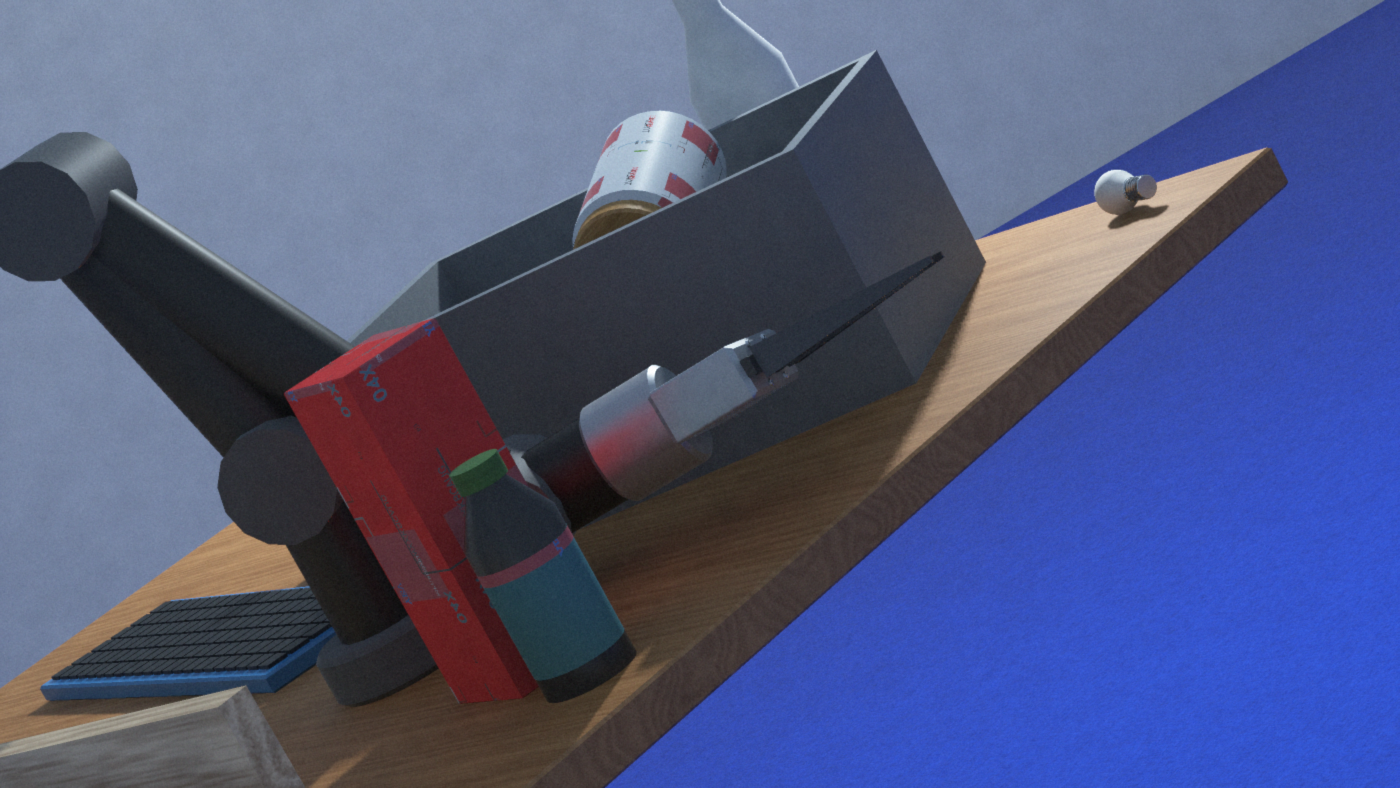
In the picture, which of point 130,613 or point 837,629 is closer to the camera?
point 130,613

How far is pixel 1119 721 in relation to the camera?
3413mm

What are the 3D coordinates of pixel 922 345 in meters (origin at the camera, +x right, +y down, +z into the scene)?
(0.144, -0.031, 2.200)

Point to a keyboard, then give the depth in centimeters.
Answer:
(203,648), 242.3 centimeters

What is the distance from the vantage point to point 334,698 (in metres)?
2.156

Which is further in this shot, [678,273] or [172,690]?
[172,690]

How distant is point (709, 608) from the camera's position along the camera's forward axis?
6.247ft

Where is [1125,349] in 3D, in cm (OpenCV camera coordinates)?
(59.9, -6.3, 477.4)

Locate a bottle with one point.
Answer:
[539, 582]

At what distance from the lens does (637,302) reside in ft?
7.184

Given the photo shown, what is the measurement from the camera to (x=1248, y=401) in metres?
4.232

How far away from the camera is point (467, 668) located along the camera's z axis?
1.953 metres

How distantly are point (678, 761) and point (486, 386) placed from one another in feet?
6.067

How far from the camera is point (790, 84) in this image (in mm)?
2464

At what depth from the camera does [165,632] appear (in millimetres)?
2551

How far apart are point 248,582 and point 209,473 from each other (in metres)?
3.061

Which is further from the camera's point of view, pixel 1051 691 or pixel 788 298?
pixel 1051 691

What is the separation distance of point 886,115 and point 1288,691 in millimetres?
1136

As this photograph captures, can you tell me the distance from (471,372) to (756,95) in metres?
0.348
